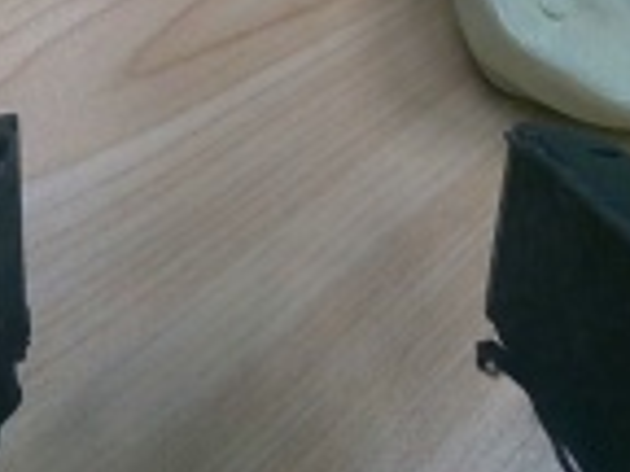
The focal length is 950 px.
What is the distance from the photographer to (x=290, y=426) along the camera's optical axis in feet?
0.404

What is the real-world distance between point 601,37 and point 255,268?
0.079 metres

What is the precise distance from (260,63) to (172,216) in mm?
34

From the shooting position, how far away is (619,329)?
8.3 centimetres

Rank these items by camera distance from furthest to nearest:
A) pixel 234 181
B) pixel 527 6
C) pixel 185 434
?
pixel 527 6 > pixel 234 181 > pixel 185 434

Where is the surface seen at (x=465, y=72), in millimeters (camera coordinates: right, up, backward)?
(25, 28, -166)

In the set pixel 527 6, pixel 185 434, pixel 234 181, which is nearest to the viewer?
pixel 185 434

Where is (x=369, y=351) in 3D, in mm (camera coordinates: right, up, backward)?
(7, -15, -132)

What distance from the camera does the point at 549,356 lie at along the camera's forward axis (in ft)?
0.308

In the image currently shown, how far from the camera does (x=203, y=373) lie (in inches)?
4.87

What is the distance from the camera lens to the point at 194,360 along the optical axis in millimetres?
124

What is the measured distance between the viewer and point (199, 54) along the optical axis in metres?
0.152

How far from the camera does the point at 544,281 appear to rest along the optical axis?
9.4cm

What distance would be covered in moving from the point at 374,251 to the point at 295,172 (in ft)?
0.055

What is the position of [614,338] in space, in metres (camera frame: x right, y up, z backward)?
(0.024, -0.008, -0.084)

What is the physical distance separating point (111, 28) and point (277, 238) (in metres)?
0.046

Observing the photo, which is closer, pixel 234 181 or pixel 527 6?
pixel 234 181

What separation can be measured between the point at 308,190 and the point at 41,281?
43 mm

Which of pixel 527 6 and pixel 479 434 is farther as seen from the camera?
pixel 527 6

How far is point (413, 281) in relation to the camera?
14.0 centimetres

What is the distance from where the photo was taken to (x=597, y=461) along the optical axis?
0.087 metres
